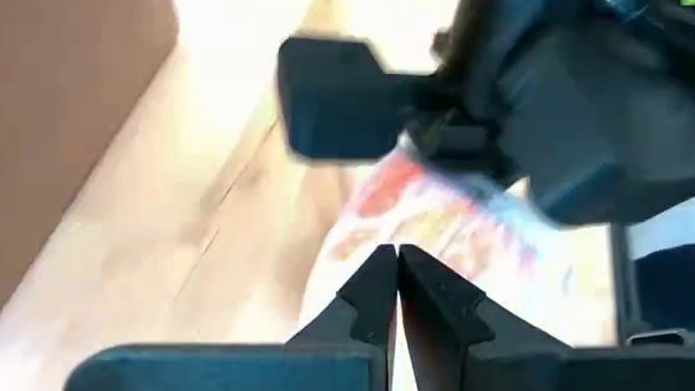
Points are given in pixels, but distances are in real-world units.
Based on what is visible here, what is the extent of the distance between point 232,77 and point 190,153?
0.267 feet

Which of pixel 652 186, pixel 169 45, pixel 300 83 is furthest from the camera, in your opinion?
pixel 169 45

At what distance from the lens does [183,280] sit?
0.26 meters

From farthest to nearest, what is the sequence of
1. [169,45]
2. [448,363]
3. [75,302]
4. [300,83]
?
[169,45]
[75,302]
[300,83]
[448,363]

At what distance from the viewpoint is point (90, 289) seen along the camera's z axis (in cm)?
24.4

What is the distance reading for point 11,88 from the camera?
200mm

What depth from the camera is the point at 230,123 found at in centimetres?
31.6

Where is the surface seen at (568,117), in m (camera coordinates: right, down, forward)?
(0.065, -0.023, 0.114)

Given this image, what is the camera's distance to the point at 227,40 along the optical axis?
35.4cm

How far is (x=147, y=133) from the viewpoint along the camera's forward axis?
0.30 meters

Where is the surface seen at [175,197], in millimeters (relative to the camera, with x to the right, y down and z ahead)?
(-119, 2, 281)

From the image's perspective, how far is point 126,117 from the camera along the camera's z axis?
301 millimetres

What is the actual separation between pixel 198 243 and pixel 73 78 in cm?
12.3

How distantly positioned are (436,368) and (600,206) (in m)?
0.07

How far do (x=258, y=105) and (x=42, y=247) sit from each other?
0.17 metres

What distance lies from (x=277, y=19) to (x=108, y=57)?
0.16 metres

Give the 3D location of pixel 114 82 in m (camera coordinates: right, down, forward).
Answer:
(-0.160, -0.078, 0.277)

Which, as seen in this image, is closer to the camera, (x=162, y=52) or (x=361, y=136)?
(x=361, y=136)

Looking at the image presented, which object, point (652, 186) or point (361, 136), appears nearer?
point (652, 186)

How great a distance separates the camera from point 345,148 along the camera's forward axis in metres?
0.16

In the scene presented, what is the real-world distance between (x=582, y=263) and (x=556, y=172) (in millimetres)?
250

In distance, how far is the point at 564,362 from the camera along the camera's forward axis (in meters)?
0.04

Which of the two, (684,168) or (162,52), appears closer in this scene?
(684,168)
